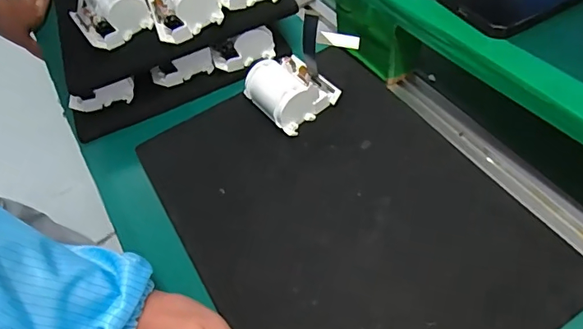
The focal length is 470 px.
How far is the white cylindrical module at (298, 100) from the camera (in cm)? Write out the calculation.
Opposite edges: (255, 63), (315, 119)
Actual span ≈ 8.2 cm
Span in the image = √((315 - 255)² + (119 - 63)²) = 82 px
Depth = focal length · actual span / span in the image = 470 · 8.2 / 82 = 47.0 cm
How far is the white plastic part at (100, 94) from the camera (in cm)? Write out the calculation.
Opposite edges: (68, 107), (134, 87)
Actual span ≈ 7.5 cm
Span in the image = √((134 - 68)² + (107 - 87)²) = 69 px
Depth = focal length · actual span / span in the image = 470 · 7.5 / 69 = 51.1 cm
